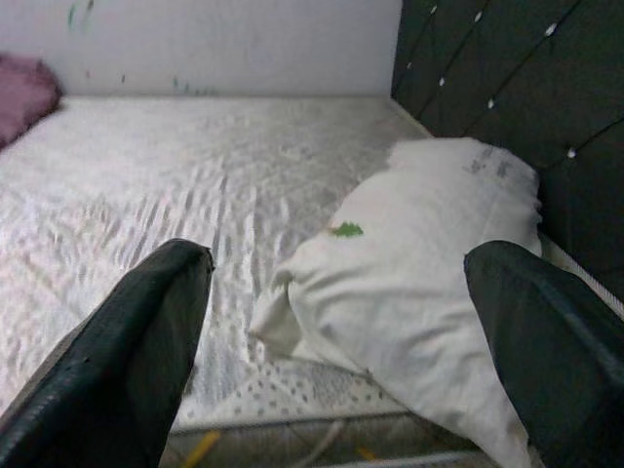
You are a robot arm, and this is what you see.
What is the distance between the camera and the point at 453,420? The range from the camera to the point at 453,420 is 43.0 centimetres.
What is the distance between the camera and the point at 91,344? The range from the camera to the point at 91,344 is 6.0 centimetres.
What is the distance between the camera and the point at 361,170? The range from the camera to the point at 361,170 is 101.6 centimetres.
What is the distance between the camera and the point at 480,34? The range from the camera to the point at 480,34 is 95.8 centimetres.
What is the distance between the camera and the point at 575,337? The range from the camera to the point at 575,337 is 6.5 centimetres.
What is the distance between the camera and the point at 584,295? The range from the camera to the point at 584,295 is 7.1 centimetres.
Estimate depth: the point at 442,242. The range from the camera to the point at 442,242 is 50.4 centimetres.
